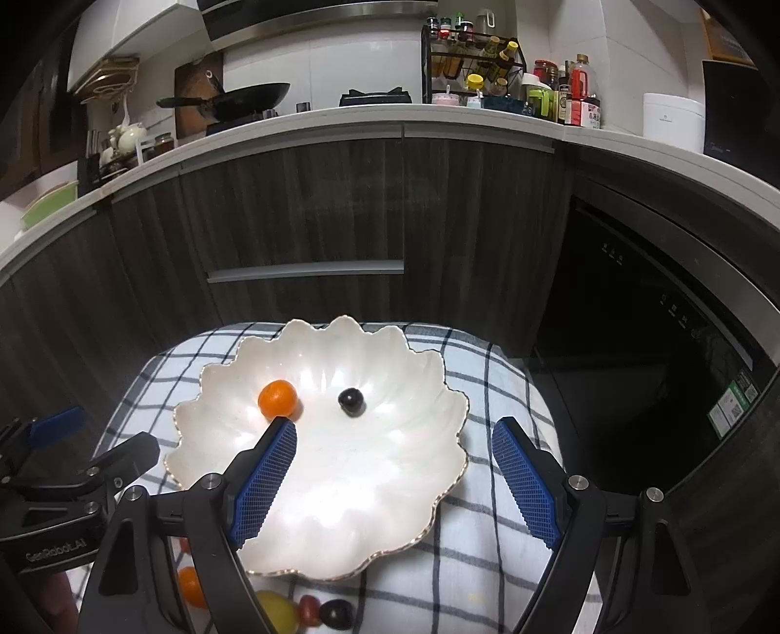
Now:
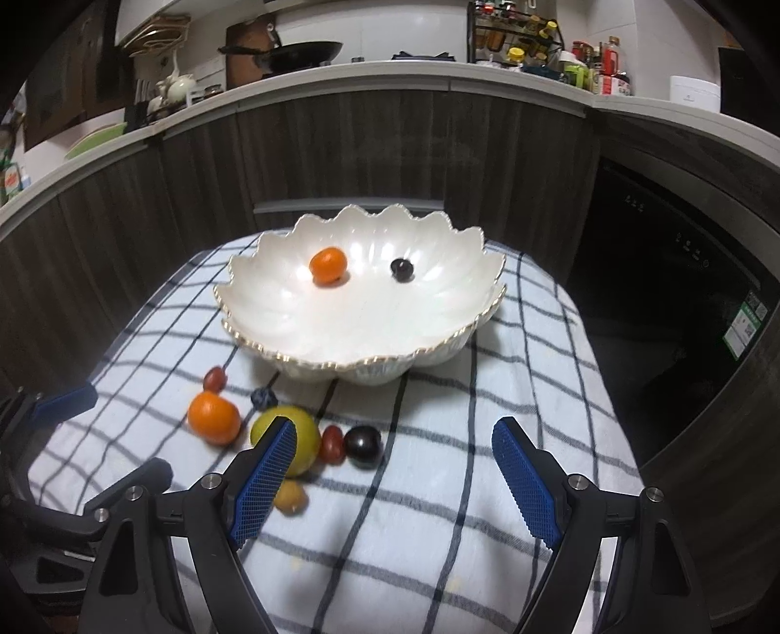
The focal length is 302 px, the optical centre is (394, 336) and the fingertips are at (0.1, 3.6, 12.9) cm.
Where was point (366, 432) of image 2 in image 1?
[338, 606]
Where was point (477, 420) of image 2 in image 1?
[441, 581]
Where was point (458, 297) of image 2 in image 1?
[417, 439]
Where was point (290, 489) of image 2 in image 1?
out of view
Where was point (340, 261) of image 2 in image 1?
[289, 398]
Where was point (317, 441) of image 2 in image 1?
[295, 611]
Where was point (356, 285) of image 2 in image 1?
[309, 422]
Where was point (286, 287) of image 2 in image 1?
[236, 426]
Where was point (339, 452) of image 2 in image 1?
[316, 620]
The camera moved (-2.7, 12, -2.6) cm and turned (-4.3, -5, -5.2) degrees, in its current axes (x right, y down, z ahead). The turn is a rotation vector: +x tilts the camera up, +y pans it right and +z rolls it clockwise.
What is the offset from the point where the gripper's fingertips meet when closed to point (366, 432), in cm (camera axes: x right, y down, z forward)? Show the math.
In image 1: (338, 606)
Lens distortion: too large to triangulate
Estimated depth: about 19.3 cm
Right of the camera: about -1.8 cm
Down from the camera: about 6.4 cm
Offset = (right, down, depth) - fingertips = (-1.8, 6.4, 19.3) - (0.1, 3.6, 12.9) = (-1.9, 2.8, 6.4) cm
Would the fingertips close on that exact spot? no
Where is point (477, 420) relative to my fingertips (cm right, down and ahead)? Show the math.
In image 1: (441, 581)
Lens distortion: too large to triangulate
Estimated depth: about 21.6 cm
Right of the camera: about 6.3 cm
Down from the camera: about 6.4 cm
Offset = (right, down, depth) - fingertips = (6.3, 6.4, 21.6) - (0.1, 3.6, 12.9) = (6.2, 2.8, 8.7) cm
Would the fingertips close on that exact spot? no
